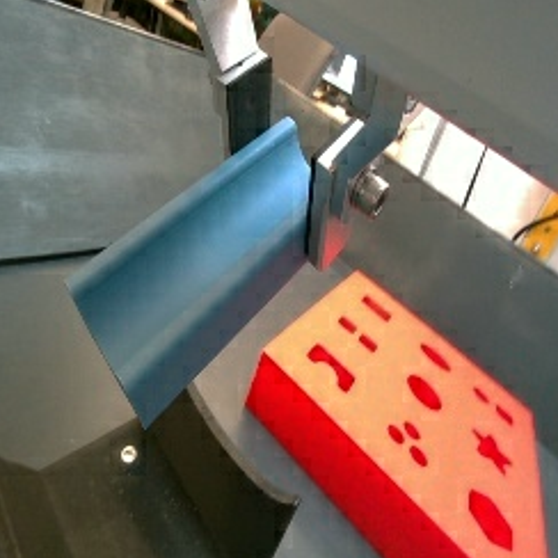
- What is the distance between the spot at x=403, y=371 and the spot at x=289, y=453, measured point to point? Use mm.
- ~133 mm
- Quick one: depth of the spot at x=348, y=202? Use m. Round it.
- ~0.12 m
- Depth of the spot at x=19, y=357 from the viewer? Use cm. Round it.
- ~26 cm
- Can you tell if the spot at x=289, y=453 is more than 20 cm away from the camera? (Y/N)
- Y
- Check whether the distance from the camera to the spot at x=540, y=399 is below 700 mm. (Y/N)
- Y
